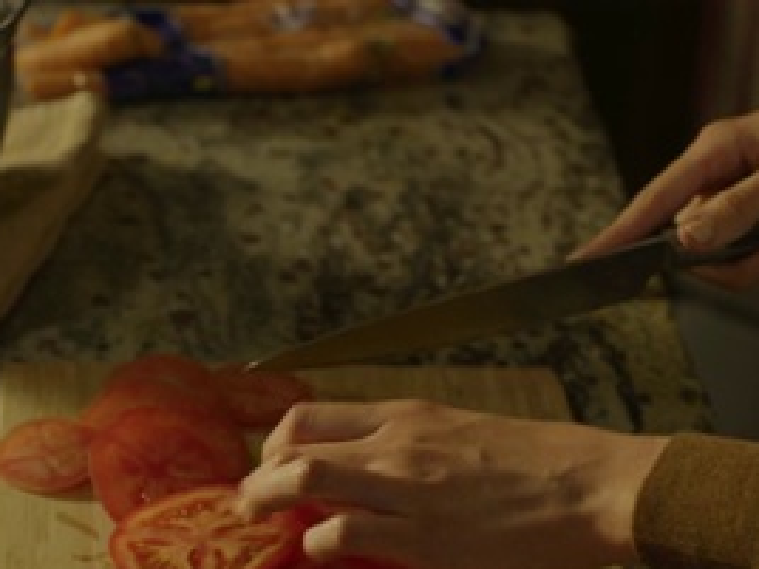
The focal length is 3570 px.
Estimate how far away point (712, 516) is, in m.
1.315
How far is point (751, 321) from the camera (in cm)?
218.3
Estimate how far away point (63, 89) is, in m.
1.885
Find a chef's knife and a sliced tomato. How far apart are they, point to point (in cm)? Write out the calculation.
Chef's knife: at (587, 281), depth: about 155.5 cm
Sliced tomato: at (202, 550), depth: about 144.8 cm
Gap in the image plane: about 20.5 cm
Depth gap = 155.5 - 144.8 = 10.7 cm
Total distance = sqrt(gap in the image plane^2 + depth gap^2) = sqrt(20.5^2 + 10.7^2) = 23.1 cm
